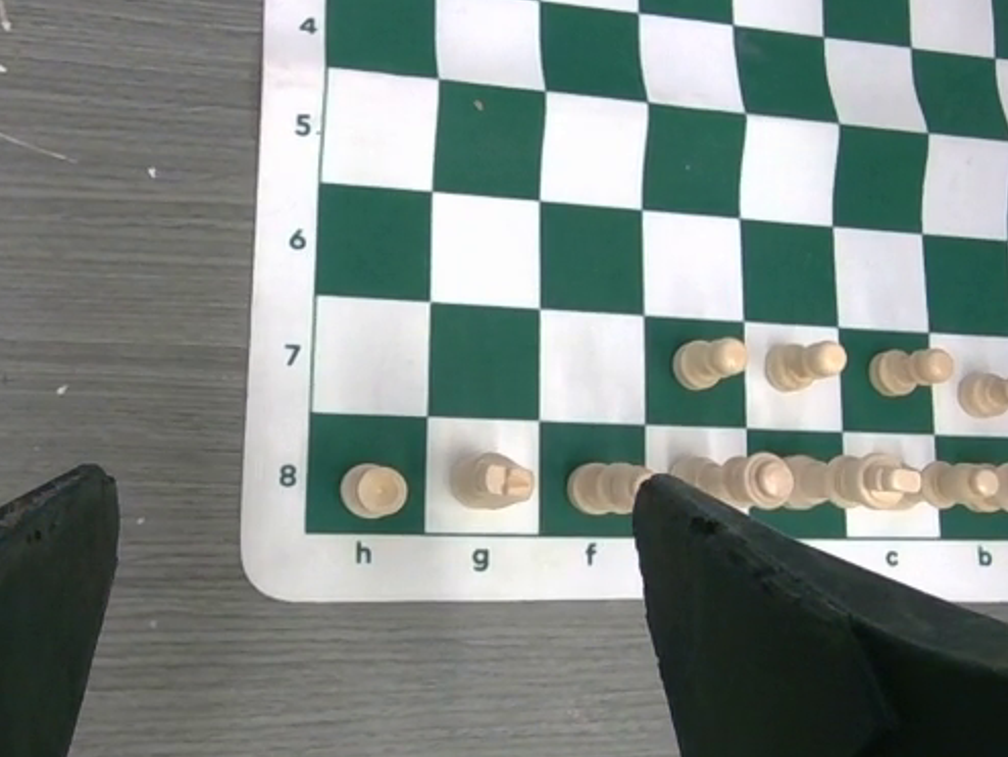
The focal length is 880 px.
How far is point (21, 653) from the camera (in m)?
0.110
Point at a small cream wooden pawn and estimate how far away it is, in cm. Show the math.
Pixel: (798, 364)
Edges: (765, 368), (845, 364)
Span in pixels = √((845 − 765)² + (368 − 364)²) = 80 px
True span ≈ 2.5 cm
Distance = focal length × true span ÷ span in pixels = 880 × 2.5 ÷ 80 = 27.5 cm
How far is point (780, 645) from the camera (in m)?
0.094
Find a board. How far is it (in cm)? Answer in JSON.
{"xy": [660, 119], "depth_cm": 30.4}
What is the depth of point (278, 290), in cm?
27.6
